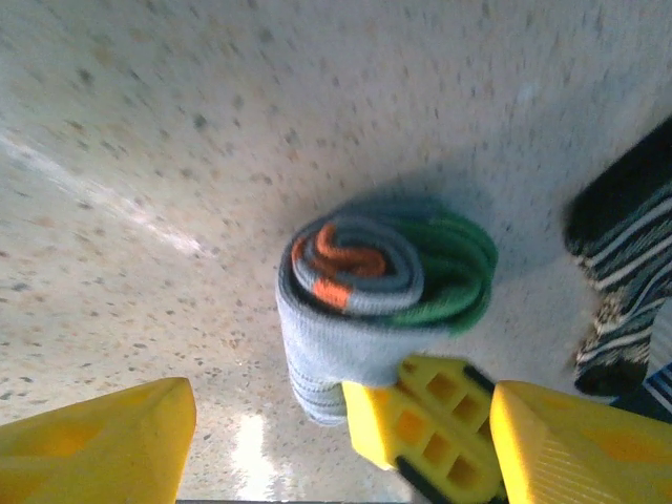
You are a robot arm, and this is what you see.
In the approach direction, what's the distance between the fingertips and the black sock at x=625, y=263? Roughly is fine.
Around 17 cm
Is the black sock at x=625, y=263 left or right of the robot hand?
Right
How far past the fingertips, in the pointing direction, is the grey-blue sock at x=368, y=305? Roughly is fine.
Around 4 cm
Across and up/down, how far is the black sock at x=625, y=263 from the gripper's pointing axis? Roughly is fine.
19 cm right; 5 cm down
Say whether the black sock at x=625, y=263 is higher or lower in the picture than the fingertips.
Higher
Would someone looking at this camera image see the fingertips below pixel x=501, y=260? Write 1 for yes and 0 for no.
1
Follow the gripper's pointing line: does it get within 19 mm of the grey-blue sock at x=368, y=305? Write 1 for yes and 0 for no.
1
